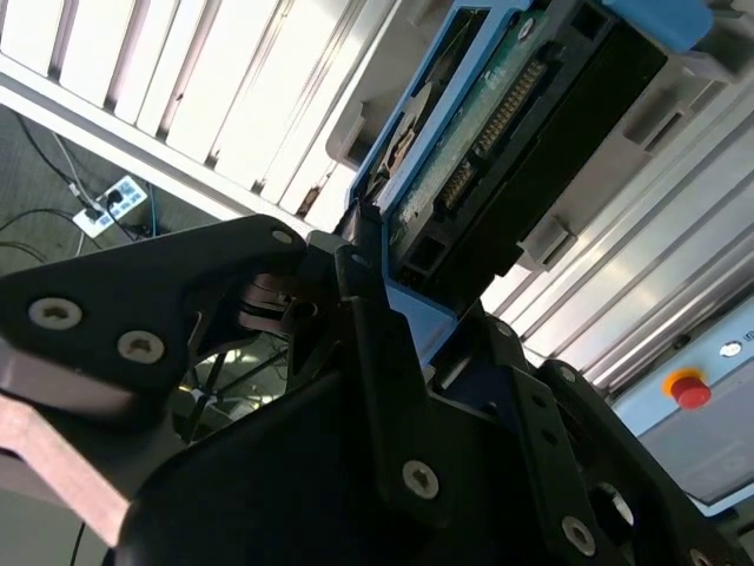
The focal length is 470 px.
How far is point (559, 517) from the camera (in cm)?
7.0
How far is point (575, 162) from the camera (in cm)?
10.9
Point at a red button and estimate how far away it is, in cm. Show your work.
Position in the image: (689, 392)
Edges: (682, 378), (700, 407)
Span in pixels = √((700 − 682)² + (407 − 378)²) = 34 px
Actual span ≈ 3.0 cm
Depth = focal length × actual span ÷ span in pixels = 470 × 3.0 ÷ 34 = 41.5 cm
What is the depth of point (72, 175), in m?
1.245
